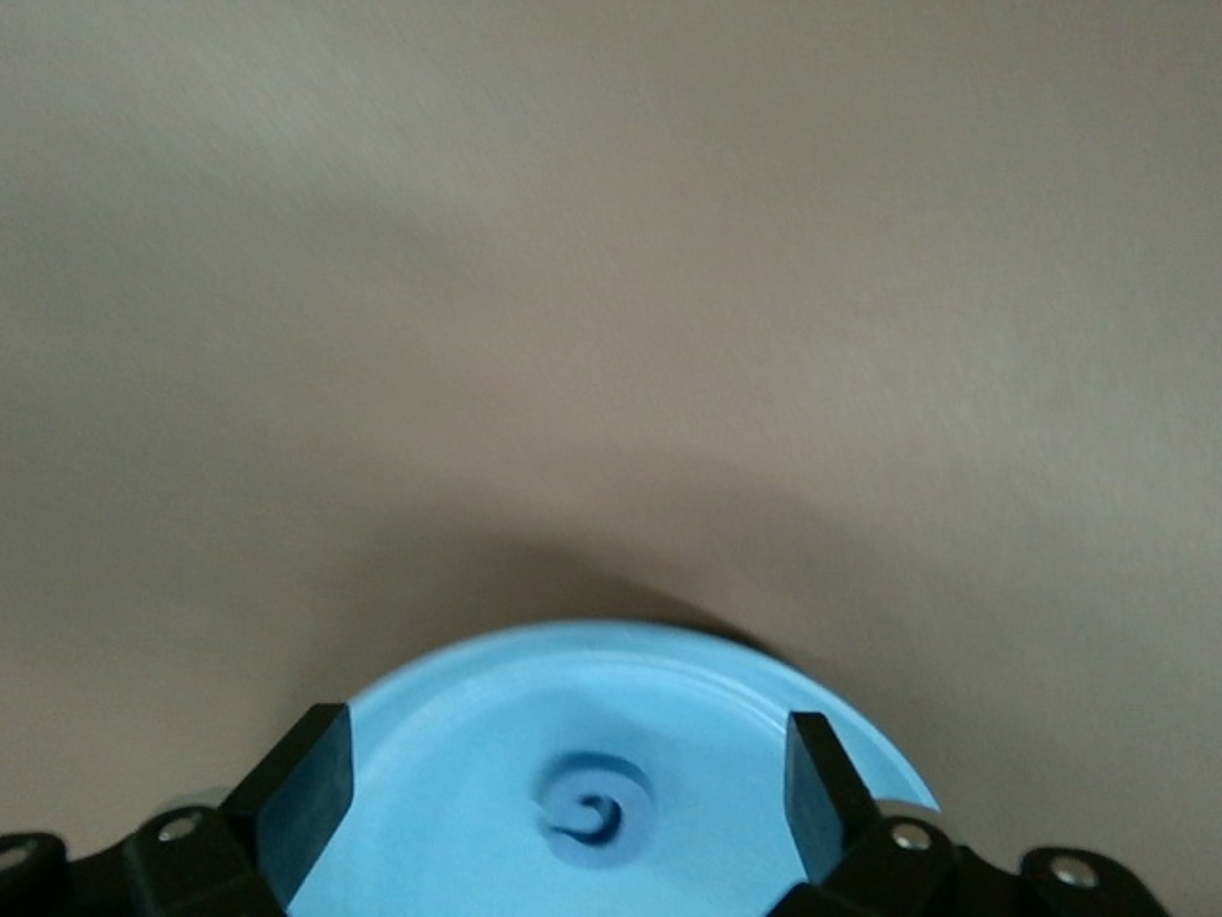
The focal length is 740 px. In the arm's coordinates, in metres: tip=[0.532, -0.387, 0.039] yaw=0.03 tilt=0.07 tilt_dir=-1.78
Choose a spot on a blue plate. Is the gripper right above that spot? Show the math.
Blue plate: pixel (592, 765)
Spot straight below the gripper: (581, 676)
Gap right in the picture ~ 0.002 m
Gap up in the picture ~ -0.026 m
Picture right, in the arm's axes = (cos(yaw), sin(yaw)) = (cos(0.03), sin(0.03)) = (1.000, 0.030)
Picture up, in the arm's axes = (-sin(yaw), cos(yaw)) = (-0.030, 1.000)
Move = gap right * picture right + gap up * picture up = 0.002 * (1.000, 0.030) + (-0.026) * (-0.030, 1.000) = (0.003, -0.026) m
New position = tip + move = (0.532, -0.387) + (0.003, -0.026) = (0.535, -0.413) m
Distance to move = sqrt(0.003**2 + (-0.026)**2) = 0.026 m
Lined up (within 0.02 m)? 0.026 >= 0.02, so no
